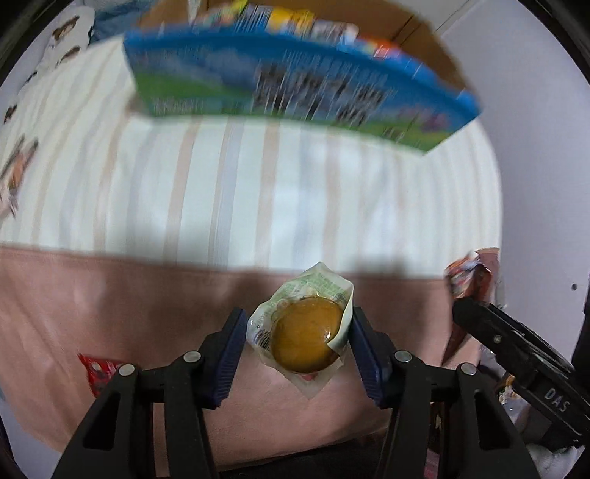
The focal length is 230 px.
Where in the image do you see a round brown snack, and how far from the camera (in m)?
(307,340), 0.101 m

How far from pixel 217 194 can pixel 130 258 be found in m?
0.104

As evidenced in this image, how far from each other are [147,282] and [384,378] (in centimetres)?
20.2

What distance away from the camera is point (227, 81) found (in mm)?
150

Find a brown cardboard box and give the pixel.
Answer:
(407, 27)

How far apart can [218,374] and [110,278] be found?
0.587ft

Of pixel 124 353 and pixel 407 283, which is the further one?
pixel 407 283

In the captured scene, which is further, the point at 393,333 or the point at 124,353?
the point at 393,333

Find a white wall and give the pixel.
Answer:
[540,145]

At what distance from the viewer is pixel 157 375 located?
0.067 meters

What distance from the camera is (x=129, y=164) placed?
0.618ft

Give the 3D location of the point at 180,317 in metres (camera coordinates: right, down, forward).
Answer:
(-0.106, 0.071, 0.187)

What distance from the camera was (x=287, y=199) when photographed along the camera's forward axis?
0.731 ft

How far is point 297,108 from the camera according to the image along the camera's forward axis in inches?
7.61

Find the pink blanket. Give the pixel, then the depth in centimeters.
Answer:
[124,297], 17.1 centimeters

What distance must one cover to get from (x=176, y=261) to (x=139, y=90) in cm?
16.2

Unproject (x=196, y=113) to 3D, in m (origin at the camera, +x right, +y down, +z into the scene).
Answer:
(-0.096, -0.124, 0.187)

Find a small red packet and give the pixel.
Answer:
(99, 372)

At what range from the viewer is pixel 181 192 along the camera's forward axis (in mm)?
198

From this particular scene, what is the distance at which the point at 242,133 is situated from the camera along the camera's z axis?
0.218m

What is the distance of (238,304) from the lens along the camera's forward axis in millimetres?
202

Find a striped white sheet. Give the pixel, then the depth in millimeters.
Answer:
[255, 189], 216 millimeters

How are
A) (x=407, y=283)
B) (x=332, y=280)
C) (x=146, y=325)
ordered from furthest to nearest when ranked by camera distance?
(x=407, y=283)
(x=146, y=325)
(x=332, y=280)
